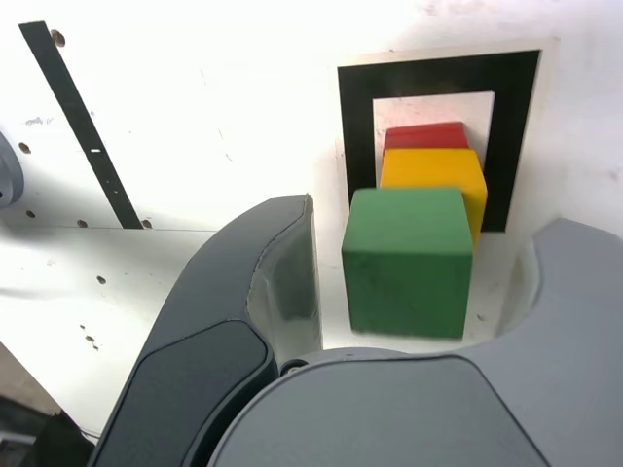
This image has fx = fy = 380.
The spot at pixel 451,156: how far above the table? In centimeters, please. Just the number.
4.6

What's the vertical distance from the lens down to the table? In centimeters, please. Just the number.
21.3

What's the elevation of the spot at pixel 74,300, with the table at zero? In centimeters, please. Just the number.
0.0

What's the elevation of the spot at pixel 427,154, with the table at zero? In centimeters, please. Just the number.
4.3

